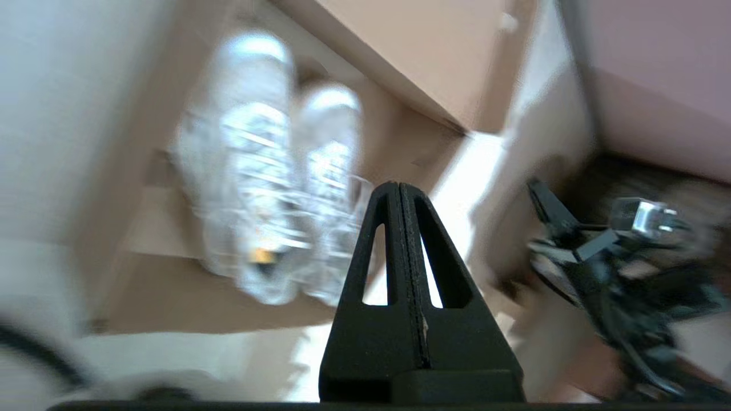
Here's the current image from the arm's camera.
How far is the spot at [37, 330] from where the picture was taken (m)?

0.386 metres

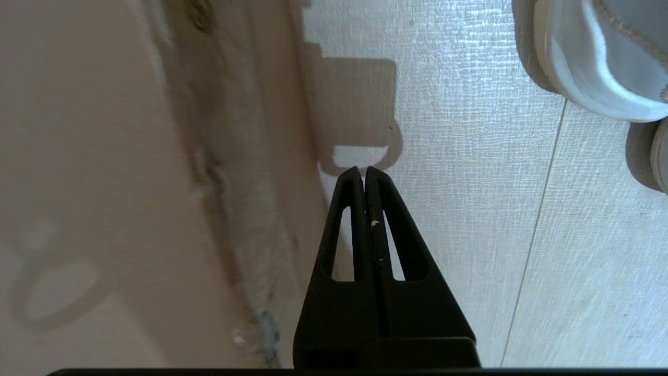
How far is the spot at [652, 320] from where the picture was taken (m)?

0.317 metres

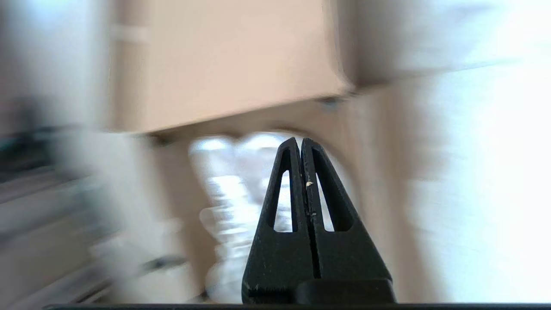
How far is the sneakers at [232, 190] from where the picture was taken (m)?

0.371 metres

